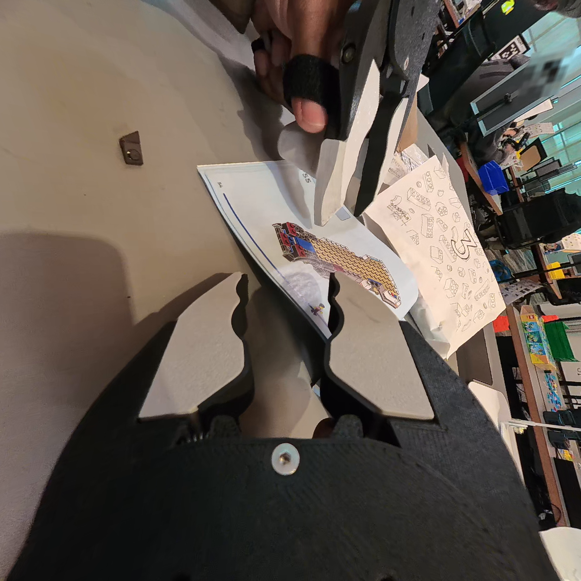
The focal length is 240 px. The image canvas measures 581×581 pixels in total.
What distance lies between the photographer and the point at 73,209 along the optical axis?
111 millimetres

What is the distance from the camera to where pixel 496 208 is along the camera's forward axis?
2.043m

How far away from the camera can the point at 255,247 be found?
0.157 metres

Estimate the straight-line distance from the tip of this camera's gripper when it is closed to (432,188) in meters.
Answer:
0.227

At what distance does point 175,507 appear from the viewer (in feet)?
0.142

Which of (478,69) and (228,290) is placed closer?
(228,290)

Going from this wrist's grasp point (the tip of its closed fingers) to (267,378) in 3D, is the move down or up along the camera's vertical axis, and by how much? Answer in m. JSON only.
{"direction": "down", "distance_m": 0.062}

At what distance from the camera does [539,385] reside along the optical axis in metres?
1.234

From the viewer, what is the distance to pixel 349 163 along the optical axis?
6.11 inches

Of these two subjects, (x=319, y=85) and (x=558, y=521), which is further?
(x=558, y=521)

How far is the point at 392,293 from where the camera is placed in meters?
0.189

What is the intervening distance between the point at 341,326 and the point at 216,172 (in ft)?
0.441

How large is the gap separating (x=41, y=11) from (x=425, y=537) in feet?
0.808

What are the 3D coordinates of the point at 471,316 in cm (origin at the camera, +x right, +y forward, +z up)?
(20.5, 27.5, -2.9)

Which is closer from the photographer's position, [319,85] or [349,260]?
[319,85]

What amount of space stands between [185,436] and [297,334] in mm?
114

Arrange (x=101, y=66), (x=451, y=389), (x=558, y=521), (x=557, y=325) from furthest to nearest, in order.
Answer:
(x=557, y=325)
(x=558, y=521)
(x=101, y=66)
(x=451, y=389)

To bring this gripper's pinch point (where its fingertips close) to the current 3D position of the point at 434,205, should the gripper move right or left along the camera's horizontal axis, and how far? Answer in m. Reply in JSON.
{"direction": "right", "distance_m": 0.160}

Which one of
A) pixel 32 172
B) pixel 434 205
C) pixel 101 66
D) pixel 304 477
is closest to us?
pixel 304 477

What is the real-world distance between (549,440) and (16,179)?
70.01 inches

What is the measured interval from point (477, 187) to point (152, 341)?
8.261 feet

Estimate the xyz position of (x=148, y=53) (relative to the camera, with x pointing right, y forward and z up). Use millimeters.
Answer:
(-89, 153, 149)

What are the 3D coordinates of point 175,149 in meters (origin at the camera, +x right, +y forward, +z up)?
(-0.070, 0.149, 0.086)

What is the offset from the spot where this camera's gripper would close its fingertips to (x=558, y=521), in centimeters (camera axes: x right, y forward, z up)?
(106.5, 82.3, -92.4)

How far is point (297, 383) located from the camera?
16.1 cm

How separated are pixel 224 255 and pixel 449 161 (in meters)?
0.644

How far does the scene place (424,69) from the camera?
2577 millimetres
